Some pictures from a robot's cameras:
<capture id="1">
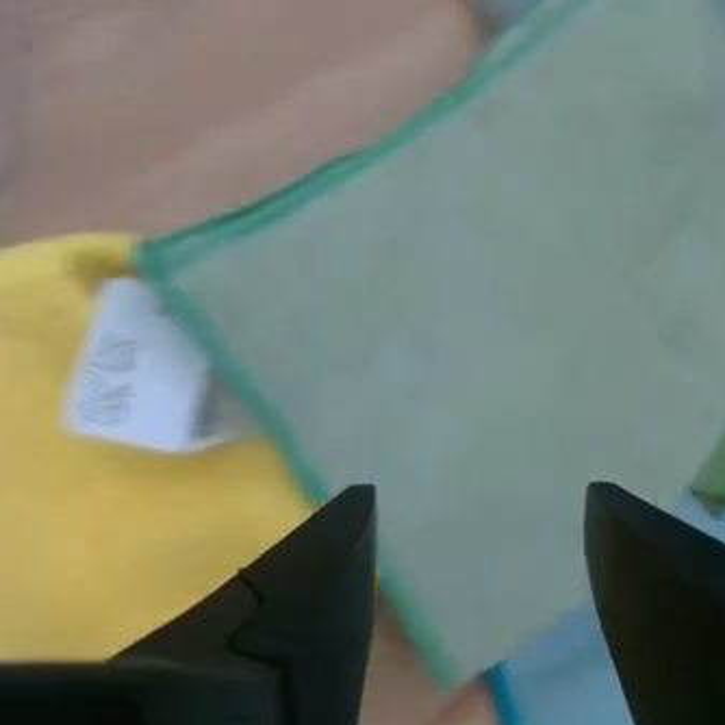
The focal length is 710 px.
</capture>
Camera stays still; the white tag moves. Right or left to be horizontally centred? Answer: Right
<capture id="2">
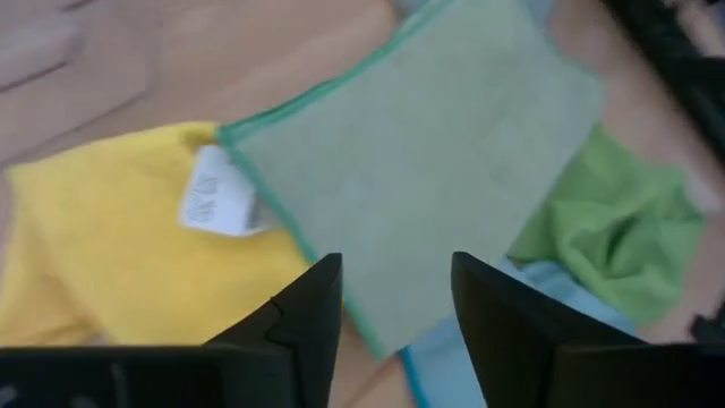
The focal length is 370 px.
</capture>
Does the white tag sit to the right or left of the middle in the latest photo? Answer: Left
